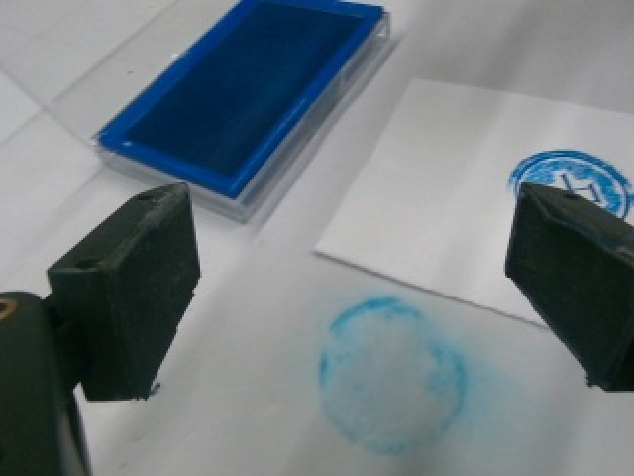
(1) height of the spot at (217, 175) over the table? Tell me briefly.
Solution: It's 0.015 m up.
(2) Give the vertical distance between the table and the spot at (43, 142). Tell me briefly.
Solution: It's 0.000 m up.
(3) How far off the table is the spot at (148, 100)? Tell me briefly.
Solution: It's 0.015 m up.
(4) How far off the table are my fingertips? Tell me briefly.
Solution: I'd estimate 0.051 m.
